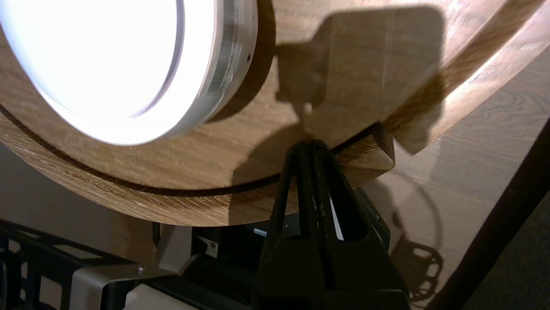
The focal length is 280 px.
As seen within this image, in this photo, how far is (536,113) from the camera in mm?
533

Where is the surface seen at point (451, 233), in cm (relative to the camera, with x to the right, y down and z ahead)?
(44.2, 19.3, 69.2)

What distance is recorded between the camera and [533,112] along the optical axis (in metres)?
0.533

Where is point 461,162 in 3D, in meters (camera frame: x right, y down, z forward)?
(0.424, 0.013, 0.627)

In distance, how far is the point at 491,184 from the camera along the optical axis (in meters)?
0.623

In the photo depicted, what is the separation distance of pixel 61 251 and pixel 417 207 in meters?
0.730

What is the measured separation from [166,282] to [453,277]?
2.387ft

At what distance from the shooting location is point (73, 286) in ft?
1.221

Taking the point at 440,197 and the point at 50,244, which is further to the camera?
the point at 440,197

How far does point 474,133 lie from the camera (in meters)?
0.584

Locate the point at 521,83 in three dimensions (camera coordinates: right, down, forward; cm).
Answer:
(46.6, -13.9, 51.8)

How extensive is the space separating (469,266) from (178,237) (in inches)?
28.78

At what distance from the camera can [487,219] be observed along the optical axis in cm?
65.1

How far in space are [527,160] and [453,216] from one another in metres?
0.196

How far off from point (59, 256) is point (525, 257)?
76.5 cm

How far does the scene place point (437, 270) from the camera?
28.91 inches

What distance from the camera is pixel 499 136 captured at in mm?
571

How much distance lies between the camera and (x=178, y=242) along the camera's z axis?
649mm

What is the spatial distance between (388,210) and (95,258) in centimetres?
64.8

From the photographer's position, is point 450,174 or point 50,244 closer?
point 50,244

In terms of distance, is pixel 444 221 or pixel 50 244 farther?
pixel 444 221
